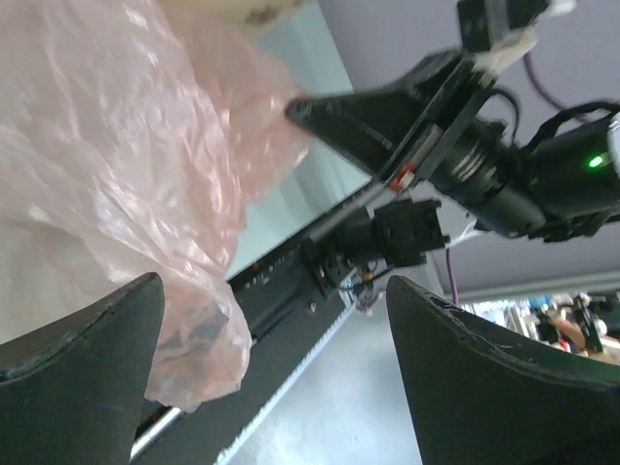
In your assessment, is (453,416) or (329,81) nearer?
(453,416)

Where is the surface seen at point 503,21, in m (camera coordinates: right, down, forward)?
(0.126, -0.138, 0.284)

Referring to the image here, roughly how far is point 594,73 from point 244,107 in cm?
63.6

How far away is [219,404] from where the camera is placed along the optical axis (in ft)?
1.319

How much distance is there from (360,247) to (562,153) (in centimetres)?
34.3

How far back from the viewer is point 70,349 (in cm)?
8.0

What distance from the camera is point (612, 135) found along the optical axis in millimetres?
253

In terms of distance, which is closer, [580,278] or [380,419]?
[380,419]

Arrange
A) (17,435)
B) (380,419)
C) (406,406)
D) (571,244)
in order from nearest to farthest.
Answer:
(17,435), (380,419), (406,406), (571,244)

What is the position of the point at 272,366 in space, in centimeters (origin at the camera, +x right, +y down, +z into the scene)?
(-4.3, 15.1, 47.1)

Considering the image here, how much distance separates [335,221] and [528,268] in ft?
1.453

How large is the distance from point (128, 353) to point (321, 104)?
0.222 m

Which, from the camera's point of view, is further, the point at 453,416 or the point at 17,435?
the point at 453,416

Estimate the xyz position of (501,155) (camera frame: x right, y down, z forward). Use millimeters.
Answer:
(131, -53, 300)

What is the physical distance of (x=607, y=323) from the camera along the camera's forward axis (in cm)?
124.5

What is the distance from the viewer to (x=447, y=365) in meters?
0.098

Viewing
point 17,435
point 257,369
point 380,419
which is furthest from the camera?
point 380,419

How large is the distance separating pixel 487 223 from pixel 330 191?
0.352 metres

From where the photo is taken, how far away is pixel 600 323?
1.258 meters

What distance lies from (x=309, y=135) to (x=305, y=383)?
0.327 meters

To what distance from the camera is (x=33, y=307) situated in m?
0.265

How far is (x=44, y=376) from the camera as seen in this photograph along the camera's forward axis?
7.1 centimetres

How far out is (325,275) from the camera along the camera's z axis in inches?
22.69
